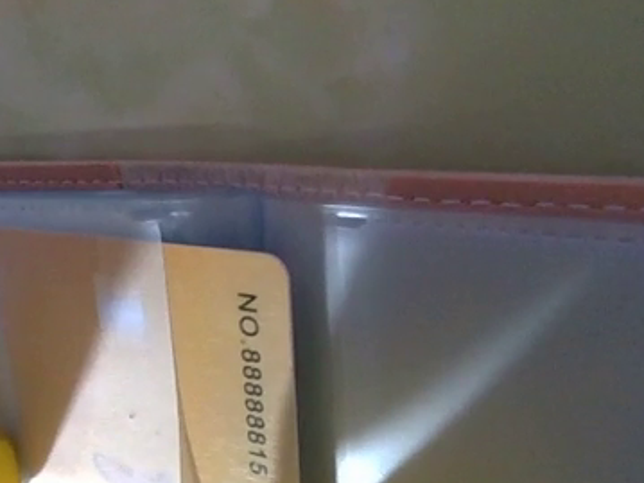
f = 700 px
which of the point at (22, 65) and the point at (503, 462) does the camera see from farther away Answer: the point at (22, 65)
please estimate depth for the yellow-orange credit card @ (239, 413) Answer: ~8.7 cm
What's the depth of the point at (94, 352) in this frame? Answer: ~9.8 cm
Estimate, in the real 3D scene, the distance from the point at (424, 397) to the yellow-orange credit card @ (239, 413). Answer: ~2.3 cm
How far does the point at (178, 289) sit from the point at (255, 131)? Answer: ~2.3 cm
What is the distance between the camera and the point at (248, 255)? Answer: ~8.0 cm
